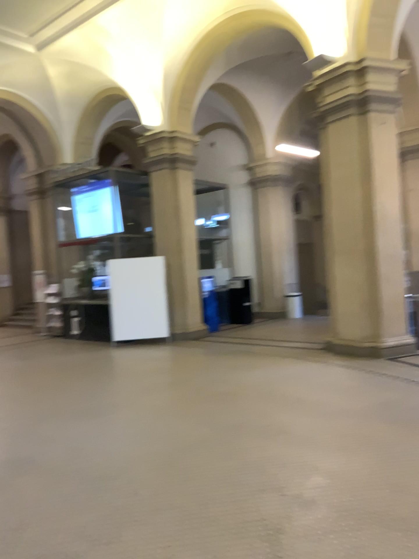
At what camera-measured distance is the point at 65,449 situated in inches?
166

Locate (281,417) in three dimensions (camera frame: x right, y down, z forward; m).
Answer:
(0.73, 1.43, 4.66)

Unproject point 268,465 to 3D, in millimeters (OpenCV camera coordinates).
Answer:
(467, 1495, 3650)

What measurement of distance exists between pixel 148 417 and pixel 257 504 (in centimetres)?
203

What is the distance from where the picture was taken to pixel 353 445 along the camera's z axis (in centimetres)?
395

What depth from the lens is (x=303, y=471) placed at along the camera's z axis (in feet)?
11.5

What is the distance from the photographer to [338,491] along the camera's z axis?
10.5ft

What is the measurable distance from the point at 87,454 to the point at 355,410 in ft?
8.73

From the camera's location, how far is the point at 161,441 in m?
4.25

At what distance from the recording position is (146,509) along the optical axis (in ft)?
10.2

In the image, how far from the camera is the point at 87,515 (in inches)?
122

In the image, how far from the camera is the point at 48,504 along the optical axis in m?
3.27

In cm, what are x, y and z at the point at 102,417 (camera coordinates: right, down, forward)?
(-113, 153, 498)

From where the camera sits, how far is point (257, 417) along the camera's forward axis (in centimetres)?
468
